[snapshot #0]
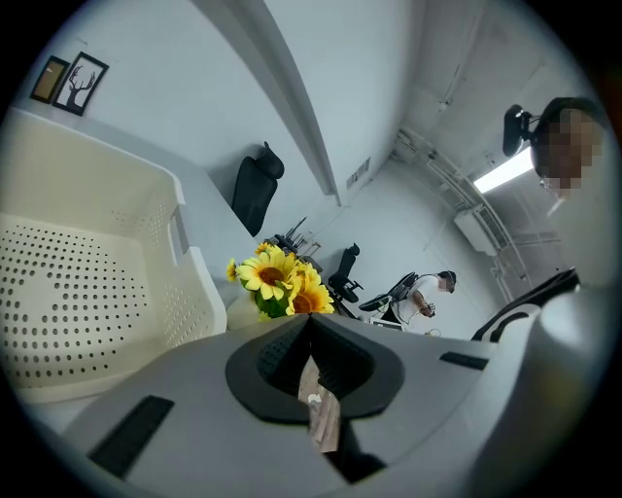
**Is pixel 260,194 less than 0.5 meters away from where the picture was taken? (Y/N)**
N

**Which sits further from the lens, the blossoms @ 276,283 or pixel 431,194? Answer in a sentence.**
Of pixel 431,194 and the blossoms @ 276,283, the more remote from the camera is pixel 431,194.

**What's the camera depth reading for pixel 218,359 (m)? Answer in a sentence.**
Pixel 218,359 lies at roughly 0.050 meters from the camera.

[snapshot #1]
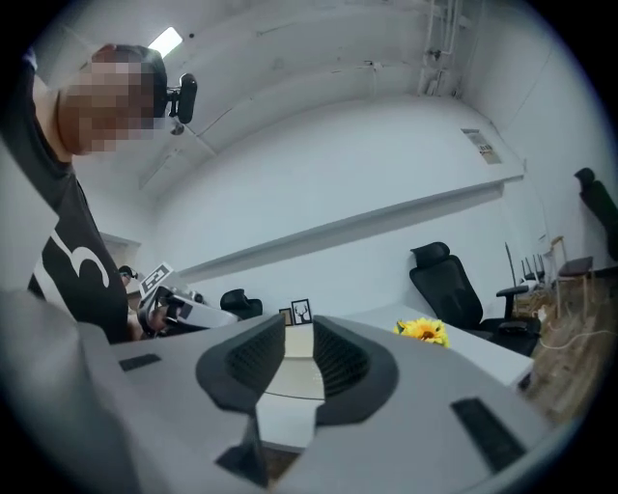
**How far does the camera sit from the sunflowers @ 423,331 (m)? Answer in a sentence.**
The sunflowers @ 423,331 lies at roughly 0.218 meters from the camera.

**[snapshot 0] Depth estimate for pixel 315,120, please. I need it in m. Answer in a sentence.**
Pixel 315,120 lies at roughly 0.806 meters from the camera.

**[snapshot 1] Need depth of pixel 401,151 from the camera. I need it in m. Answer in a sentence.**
Pixel 401,151 appears at a camera distance of 1.033 meters.

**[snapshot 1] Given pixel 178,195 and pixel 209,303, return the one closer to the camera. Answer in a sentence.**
Pixel 178,195 and pixel 209,303 differ in depth, and the closer of them is pixel 209,303.

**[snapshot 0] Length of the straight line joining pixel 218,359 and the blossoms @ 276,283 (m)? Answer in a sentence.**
A straight line from pixel 218,359 to the blossoms @ 276,283 would be 0.134 meters long.

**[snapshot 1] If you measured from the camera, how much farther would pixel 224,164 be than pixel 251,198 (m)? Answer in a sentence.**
The front-to-back separation from pixel 251,198 back to pixel 224,164 is 0.237 meters.

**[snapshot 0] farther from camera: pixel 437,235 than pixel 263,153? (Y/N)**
Y

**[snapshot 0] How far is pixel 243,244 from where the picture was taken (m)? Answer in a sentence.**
Relative to the camera, pixel 243,244 sits at a depth of 0.474 meters.

